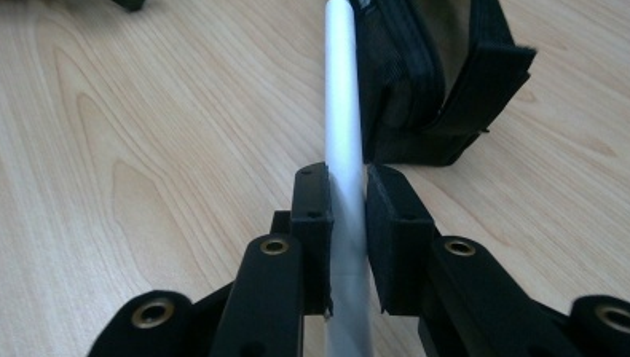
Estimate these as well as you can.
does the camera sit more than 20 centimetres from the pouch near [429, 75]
No.

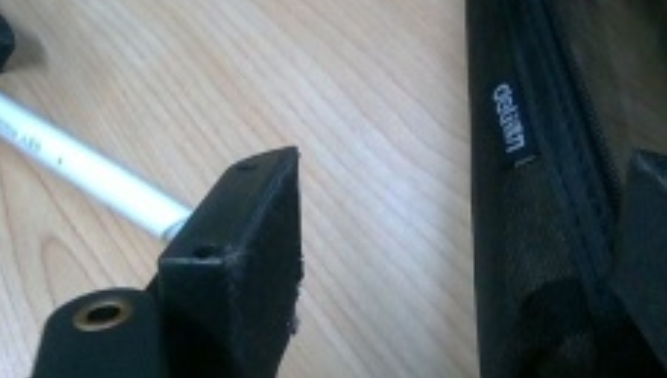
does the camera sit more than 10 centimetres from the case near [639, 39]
Yes.

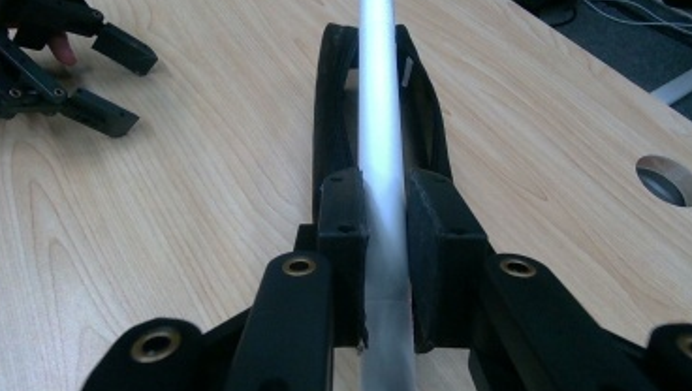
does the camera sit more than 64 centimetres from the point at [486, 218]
No.

